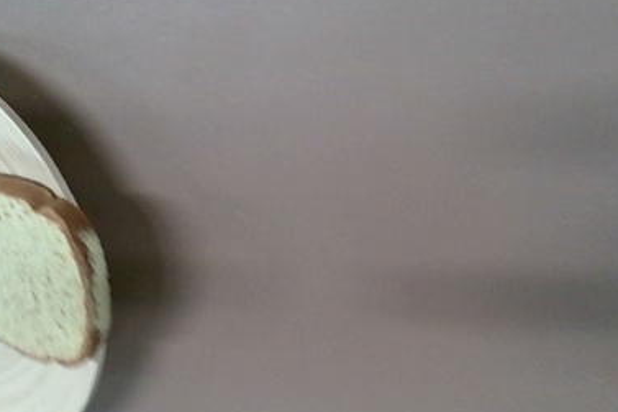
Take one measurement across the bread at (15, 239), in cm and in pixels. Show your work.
Actual size ≈ 11.4 cm
Opposite edges: (1, 175), (41, 359)
Size in pixels = √((41 − 1)² + (359 − 175)²) = 188 px
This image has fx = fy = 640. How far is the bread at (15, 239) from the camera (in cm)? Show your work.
Depth = focal length × actual size ÷ size in pixels = 640 × 11.4 ÷ 188 = 38.8 cm
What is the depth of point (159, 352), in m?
0.418
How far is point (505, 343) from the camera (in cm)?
34.8
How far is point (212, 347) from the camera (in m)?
0.404
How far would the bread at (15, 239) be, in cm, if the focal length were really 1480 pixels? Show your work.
Depth = focal length × actual size ÷ size in pixels = 1480 × 11.4 ÷ 188 = 89.7 cm
